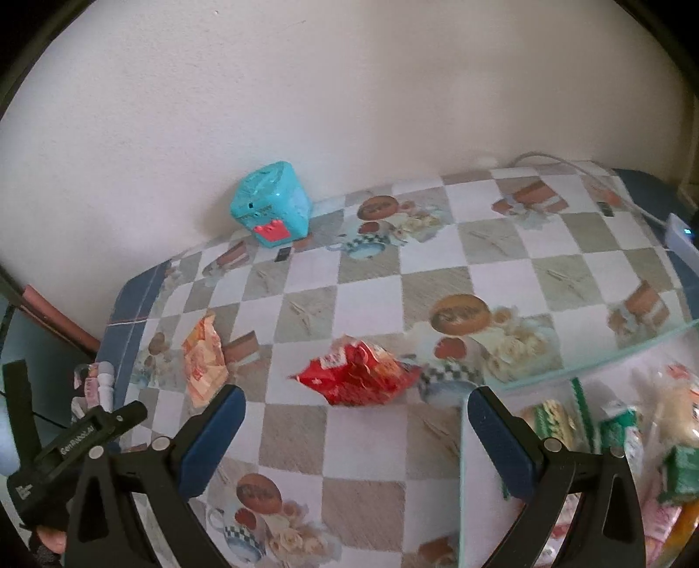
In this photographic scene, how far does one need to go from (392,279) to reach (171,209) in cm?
40.7

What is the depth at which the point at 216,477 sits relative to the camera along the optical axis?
21.0cm

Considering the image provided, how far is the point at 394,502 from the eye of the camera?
0.16m

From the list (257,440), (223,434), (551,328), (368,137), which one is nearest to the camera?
(223,434)

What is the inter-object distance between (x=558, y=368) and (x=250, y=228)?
0.36 meters

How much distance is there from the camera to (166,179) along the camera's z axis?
32.1cm

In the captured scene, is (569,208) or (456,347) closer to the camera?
(456,347)

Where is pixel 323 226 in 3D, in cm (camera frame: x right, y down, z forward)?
(-4.0, -10.8, 34.2)

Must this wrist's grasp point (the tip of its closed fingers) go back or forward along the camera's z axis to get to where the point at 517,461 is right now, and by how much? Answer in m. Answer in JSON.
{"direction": "back", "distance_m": 0.067}

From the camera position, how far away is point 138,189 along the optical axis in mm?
327

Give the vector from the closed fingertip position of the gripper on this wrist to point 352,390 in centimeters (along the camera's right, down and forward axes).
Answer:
(-0.2, 2.0, 5.0)

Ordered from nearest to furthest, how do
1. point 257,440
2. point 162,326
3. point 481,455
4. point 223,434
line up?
point 223,434, point 481,455, point 257,440, point 162,326

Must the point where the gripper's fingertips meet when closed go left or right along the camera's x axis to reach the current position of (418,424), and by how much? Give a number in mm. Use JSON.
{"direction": "right", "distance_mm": 48}

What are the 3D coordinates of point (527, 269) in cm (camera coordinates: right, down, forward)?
(16.5, -3.7, 21.6)

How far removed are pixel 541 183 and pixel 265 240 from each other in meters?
0.37

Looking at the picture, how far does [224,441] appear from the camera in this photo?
0.08m

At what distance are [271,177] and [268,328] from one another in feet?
0.59

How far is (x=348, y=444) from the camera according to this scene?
19.6 cm

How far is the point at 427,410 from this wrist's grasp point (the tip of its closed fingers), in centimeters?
9.2

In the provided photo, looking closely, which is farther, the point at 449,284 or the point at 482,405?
the point at 449,284

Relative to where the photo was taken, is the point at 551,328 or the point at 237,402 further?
the point at 551,328

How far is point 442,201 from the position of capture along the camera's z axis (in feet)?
0.95

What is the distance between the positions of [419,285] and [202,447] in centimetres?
22.2

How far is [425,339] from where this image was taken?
0.22 meters

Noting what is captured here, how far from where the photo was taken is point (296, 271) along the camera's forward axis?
313 mm

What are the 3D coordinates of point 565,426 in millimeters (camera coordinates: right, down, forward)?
(143, 80, 127)

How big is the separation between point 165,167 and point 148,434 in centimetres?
40.2
